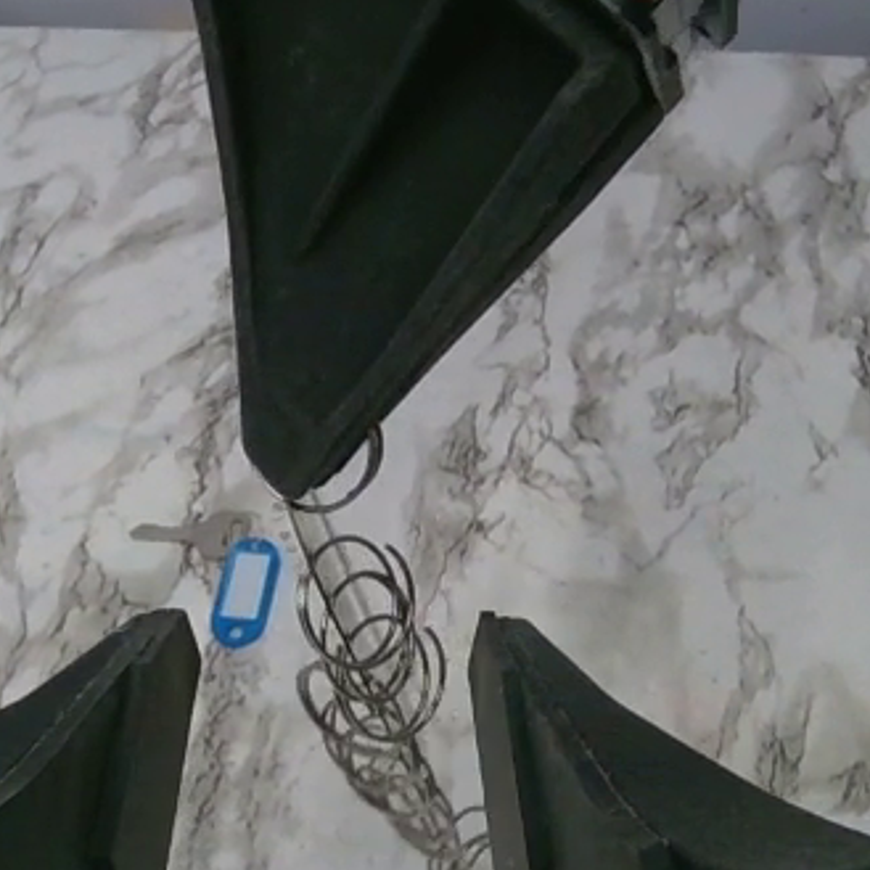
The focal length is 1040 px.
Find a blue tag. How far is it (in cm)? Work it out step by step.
Position in the image: (241, 612)
Opposite edges: (233, 649), (258, 538)
Size in pixels = sqrt((258 - 233)^2 + (649 - 538)^2) = 114 px
Real size ≈ 4.9 cm
Distance from the camera = focal length * real size / size in pixels = 1040 * 4.9 / 114 = 44.7 cm
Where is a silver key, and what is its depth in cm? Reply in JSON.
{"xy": [218, 532], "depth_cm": 44.5}
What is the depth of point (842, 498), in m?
0.409
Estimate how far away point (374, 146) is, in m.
0.145
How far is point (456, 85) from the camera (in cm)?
13.9
